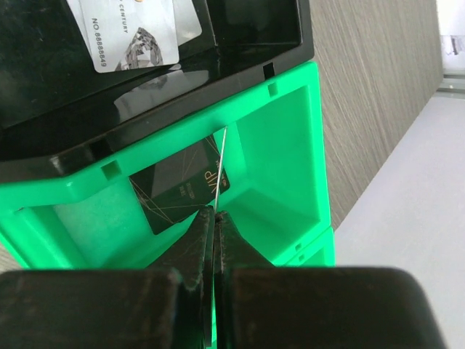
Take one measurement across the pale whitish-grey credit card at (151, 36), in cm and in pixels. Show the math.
Actual span ≈ 7.0 cm
Edges: (83, 36), (196, 36)
Apparent span = 196 - 83 = 113 px
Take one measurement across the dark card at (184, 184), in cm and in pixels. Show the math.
Actual span ≈ 6.6 cm
Edges: (142, 206), (218, 167)
Apparent span = √((218 - 142)² + (206 - 167)²) = 85 px
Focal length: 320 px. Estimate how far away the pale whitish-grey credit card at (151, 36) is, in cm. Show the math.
Distance = focal length × actual span / apparent span = 320 × 7.0 / 113 = 19.8 cm
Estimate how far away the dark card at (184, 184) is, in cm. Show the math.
Distance = focal length × actual span / apparent span = 320 × 6.6 / 85 = 24.8 cm
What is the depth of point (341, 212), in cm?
38.8
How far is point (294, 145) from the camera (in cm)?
20.5
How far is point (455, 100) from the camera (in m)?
0.459
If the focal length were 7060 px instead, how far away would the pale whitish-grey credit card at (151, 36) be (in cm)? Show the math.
Distance = focal length × actual span / apparent span = 7060 × 7.0 / 113 = 437.3 cm
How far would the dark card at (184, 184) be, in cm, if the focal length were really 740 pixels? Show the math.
Distance = focal length × actual span / apparent span = 740 × 6.6 / 85 = 57.5 cm
